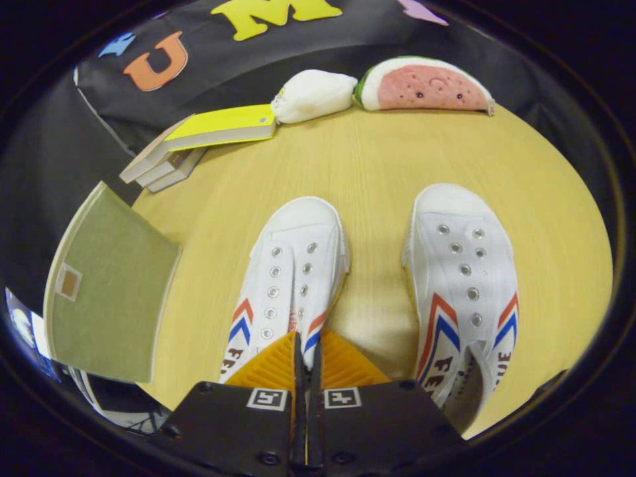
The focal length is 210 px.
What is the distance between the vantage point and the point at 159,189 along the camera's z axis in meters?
0.444

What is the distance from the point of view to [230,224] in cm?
27.4

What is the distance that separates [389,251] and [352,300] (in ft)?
0.194

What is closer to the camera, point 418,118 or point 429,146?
point 429,146

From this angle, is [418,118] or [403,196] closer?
[403,196]

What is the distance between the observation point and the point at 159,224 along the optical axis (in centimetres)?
36.7

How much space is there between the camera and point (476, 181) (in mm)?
193

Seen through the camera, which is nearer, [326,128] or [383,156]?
[383,156]

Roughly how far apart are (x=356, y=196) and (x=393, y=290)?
0.126 meters

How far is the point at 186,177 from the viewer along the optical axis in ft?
1.474

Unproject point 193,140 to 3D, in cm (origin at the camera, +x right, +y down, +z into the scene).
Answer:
(-27.9, -25.8, 37.4)

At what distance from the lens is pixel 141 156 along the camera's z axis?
0.361 metres

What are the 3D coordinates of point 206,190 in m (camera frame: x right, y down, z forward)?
(-0.218, -0.110, 0.370)

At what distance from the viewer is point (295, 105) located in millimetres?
349

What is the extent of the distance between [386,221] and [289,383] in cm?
17.7

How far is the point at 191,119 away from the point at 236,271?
1.777 feet

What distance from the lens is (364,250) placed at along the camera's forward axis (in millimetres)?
190

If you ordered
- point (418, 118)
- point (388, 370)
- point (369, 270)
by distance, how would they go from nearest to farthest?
point (388, 370) < point (369, 270) < point (418, 118)

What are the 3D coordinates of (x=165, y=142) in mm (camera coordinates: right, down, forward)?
(-358, -269, 359)

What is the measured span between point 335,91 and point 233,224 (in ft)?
1.167

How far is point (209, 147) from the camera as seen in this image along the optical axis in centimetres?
53.8

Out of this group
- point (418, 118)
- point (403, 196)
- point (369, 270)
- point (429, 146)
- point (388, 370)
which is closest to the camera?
point (388, 370)

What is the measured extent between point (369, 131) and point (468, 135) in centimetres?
17.9
